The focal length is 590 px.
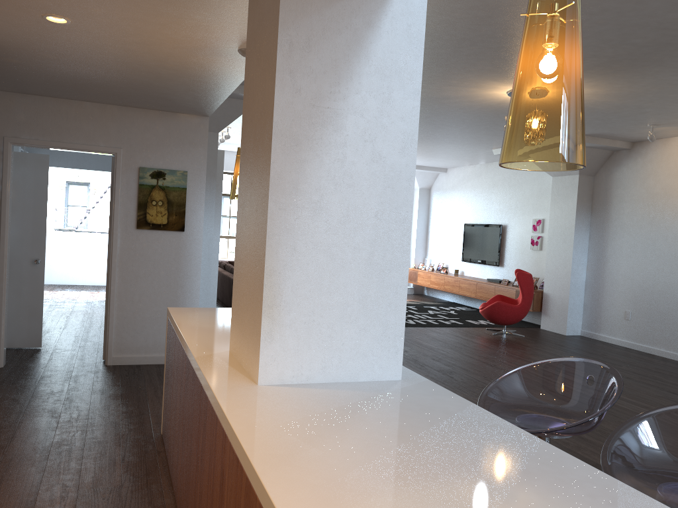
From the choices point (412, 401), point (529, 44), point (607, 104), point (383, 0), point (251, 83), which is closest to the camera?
point (529, 44)

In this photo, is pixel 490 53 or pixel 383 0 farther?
pixel 490 53

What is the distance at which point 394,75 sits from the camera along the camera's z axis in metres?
2.32

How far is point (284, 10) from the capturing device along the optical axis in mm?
2146

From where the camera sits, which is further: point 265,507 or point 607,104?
point 607,104

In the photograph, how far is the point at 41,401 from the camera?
450cm

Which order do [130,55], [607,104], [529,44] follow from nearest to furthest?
[529,44]
[130,55]
[607,104]

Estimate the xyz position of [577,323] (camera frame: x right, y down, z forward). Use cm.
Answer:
(379, 110, 936)

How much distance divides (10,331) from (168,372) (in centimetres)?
334

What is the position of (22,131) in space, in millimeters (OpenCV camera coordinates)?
(-2865, -1113, 5321)

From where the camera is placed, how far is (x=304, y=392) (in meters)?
2.14

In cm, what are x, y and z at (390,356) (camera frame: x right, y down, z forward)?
(21, 42, 239)

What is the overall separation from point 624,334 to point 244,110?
25.4 feet

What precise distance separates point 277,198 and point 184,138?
398 centimetres

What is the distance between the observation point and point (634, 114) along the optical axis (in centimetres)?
675

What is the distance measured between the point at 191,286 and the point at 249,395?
4.06 meters

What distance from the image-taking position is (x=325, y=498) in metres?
1.32

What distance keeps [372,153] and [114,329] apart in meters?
4.27

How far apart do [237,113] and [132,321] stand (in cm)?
279

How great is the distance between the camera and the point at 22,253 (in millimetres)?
6091

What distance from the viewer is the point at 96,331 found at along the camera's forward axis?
24.0 feet

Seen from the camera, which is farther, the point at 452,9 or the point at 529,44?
the point at 452,9

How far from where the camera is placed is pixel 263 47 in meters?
2.35
